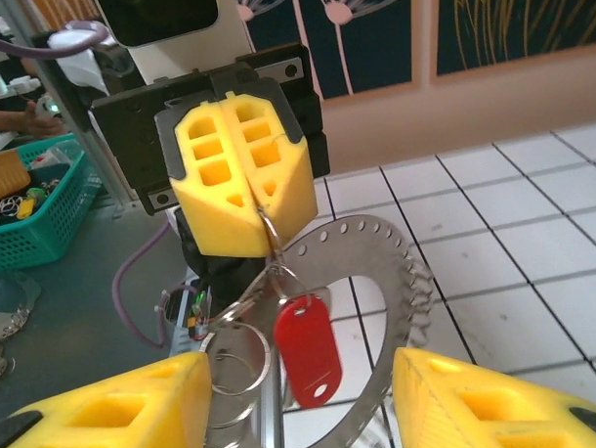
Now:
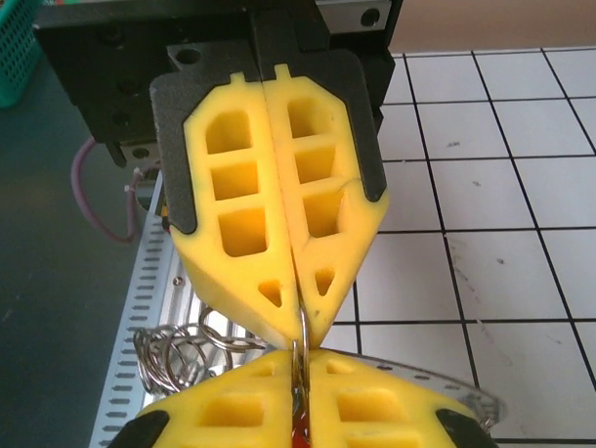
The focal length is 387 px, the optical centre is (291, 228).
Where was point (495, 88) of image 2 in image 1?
[462, 179]
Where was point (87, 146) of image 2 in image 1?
[125, 266]
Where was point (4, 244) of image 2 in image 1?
[47, 374]
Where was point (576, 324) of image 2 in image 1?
[594, 363]
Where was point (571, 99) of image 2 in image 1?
[528, 176]
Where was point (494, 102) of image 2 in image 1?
[464, 189]
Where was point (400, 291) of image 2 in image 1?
hidden
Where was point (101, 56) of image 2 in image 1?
moved
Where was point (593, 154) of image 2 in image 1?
[561, 214]
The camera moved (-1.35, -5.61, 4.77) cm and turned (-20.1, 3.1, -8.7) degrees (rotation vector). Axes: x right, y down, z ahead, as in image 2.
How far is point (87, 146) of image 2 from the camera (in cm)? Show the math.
In image 1: (125, 266)
Lens distortion: small
Corrected for the turn = (125, 266) rotated by (20.1, -3.1, 8.7) degrees = (99, 98)
Parallax in y = 98 - 146 = -48 px
Pixels from centre = 98 - 228 = -130 px
Depth = (focal length × move down - pixels from centre × move ahead) / parallax = (387 × (-5.61) - (-130) × 4.77) / (-48) = (-2171.07 - (-620.1)) / (-48) = -1550.97 / (-48) = 32.3 cm
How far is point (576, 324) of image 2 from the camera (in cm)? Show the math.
In image 1: (594, 363)
Lens distortion: small
Corrected for the turn = (594, 363) rotated by (20.1, -3.1, 8.7) degrees = (530, 258)
Parallax in y = 258 - 324 = -66 px
Pixels from centre = 258 - 228 = 30 px
Depth = (focal length × move down - pixels from centre × move ahead) / parallax = (387 × (-5.61) - 30 × 4.77) / (-66) = (-2171.07 - 143.1) / (-66) = -2314.17 / (-66) = 35.1 cm
